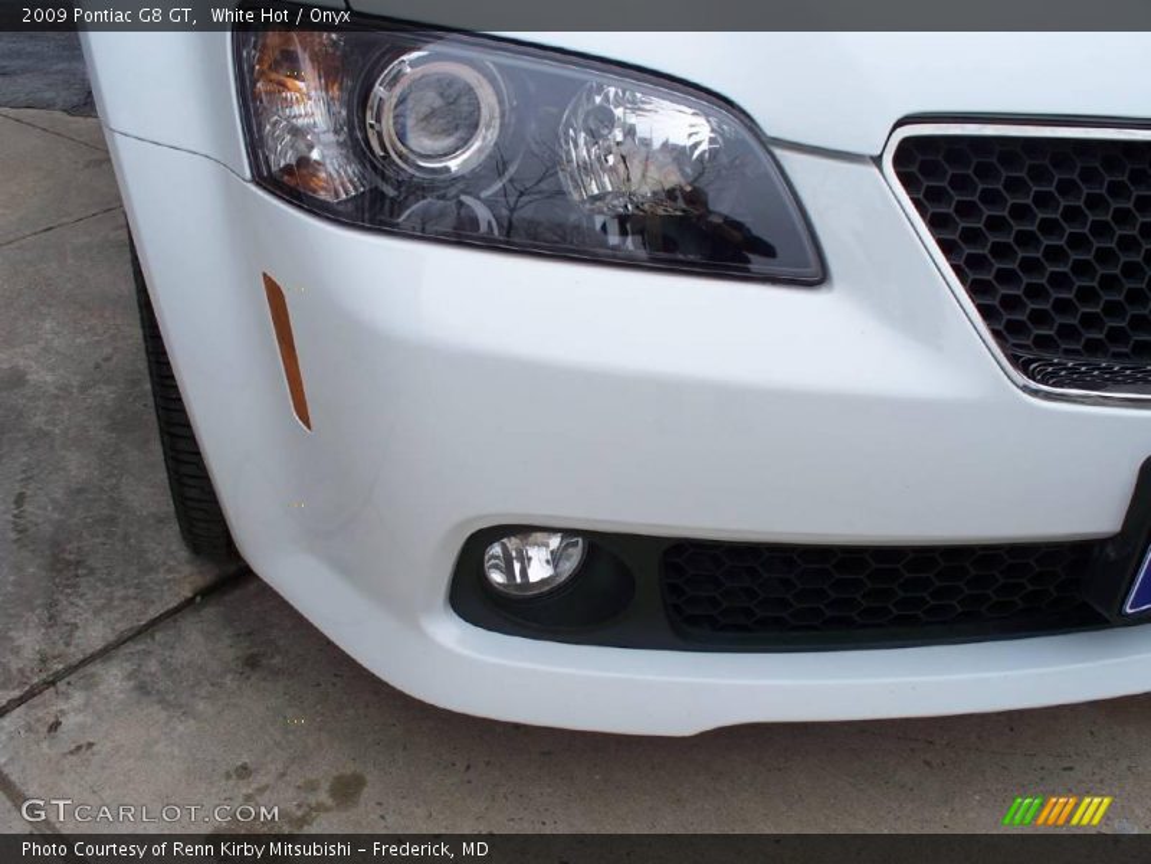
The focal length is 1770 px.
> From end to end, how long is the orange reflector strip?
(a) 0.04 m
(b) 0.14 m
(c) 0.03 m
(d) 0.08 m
b
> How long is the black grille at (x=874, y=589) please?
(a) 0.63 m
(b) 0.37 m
b
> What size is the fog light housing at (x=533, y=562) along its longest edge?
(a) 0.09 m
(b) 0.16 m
a
